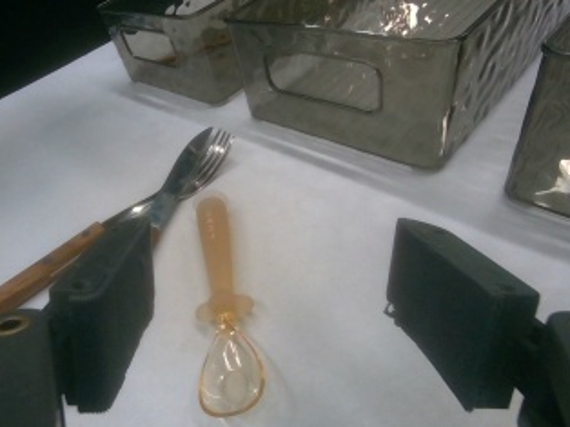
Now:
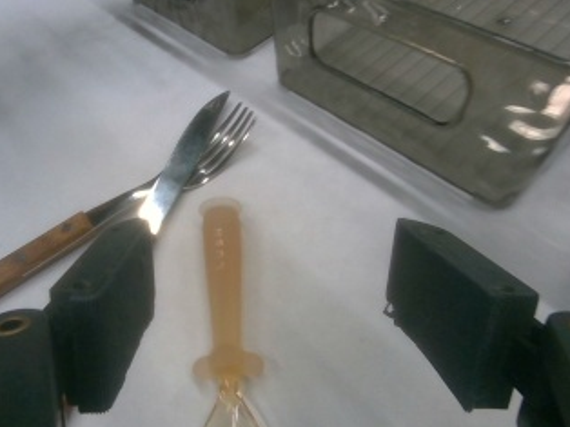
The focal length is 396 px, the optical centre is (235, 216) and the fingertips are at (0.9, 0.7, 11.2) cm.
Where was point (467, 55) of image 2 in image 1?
[374, 56]
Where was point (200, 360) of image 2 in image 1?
[201, 306]
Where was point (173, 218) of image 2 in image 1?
[171, 221]
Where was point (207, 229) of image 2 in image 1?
[200, 217]
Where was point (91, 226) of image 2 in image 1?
[106, 230]
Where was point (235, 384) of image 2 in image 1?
[231, 319]
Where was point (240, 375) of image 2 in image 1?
[235, 314]
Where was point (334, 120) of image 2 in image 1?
[298, 135]
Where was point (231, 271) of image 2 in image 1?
[221, 239]
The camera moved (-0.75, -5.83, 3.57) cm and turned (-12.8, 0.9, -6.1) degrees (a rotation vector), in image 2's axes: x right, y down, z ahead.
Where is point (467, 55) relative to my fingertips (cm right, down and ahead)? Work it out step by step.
Same point in image 1: (374, 56)
Lens distortion: small
Corrected for the turn = (374, 56) rotated by (12.8, -0.9, 6.1) degrees = (407, -39)
Disparity in y = -39 - 55 = -94 px
Pixels from centre = -39 - 216 = -255 px
Depth = (focal length * move down - pixels from centre * move ahead) / disparity = (396 * (-5.83) - (-255) * 3.57) / (-94) = (-2308.68 - (-910.35)) / (-94) = -1398.33 / (-94) = 14.9 cm
Right of the camera = (x - centre x) * depth / focal length = (467 - 235) * 14.9 / 396 = 8.7 cm
Down from the camera = (y - centre y) * depth / focal length = (55 - 216) * 14.9 / 396 = -6.1 cm
From the fingertips = (right, down, depth) - fingertips = (8.7, -6.1, 14.9) - (0.9, 0.7, 11.2) = (7.8, -6.8, 3.7) cm
Between the fingers? no
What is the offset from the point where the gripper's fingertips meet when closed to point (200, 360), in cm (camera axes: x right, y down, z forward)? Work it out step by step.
Same point in image 1: (201, 306)
Lens distortion: small
Corrected for the turn = (201, 306) rotated by (12.8, -0.9, 6.1) degrees = (191, 212)
Disparity in y = 212 - 360 = -148 px
Pixels from centre = 212 - 216 = -4 px
Depth = (focal length * move down - pixels from centre * move ahead) / disparity = (396 * (-5.83) - (-4) * 3.57) / (-148) = (-2308.68 - (-14.28)) / (-148) = -2294.4 / (-148) = 15.5 cm
Right of the camera = (x - centre x) * depth / focal length = (200 - 235) * 15.5 / 396 = -1.4 cm
Down from the camera = (y - centre y) * depth / focal length = (360 - 216) * 15.5 / 396 = 5.6 cm
From the fingertips = (right, down, depth) - fingertips = (-1.4, 5.6, 15.5) - (0.9, 0.7, 11.2) = (-2.3, 4.9, 4.3) cm
Between the fingers? no
